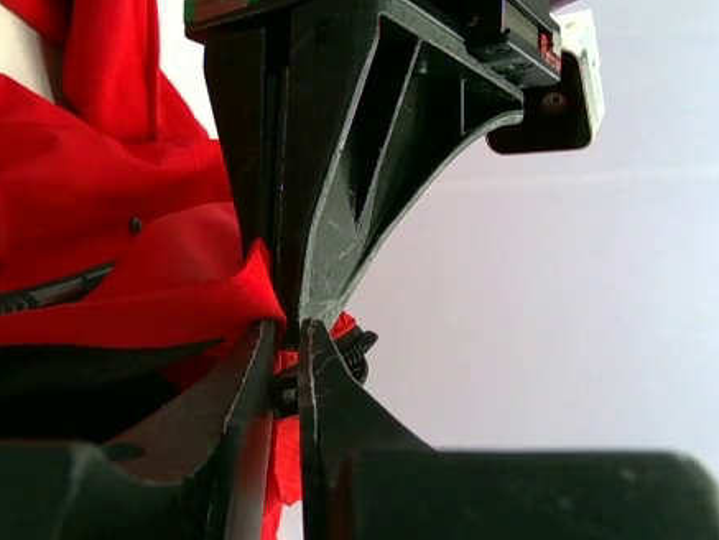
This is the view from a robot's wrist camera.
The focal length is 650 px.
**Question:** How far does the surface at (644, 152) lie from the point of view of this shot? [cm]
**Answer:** 81.5

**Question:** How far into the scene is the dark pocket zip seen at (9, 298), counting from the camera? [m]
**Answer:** 0.257

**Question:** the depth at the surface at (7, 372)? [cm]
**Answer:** 15.2

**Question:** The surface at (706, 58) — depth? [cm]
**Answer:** 82.3

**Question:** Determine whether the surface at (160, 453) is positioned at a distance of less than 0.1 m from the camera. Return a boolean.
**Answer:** true

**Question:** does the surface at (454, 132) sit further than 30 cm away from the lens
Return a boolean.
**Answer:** false

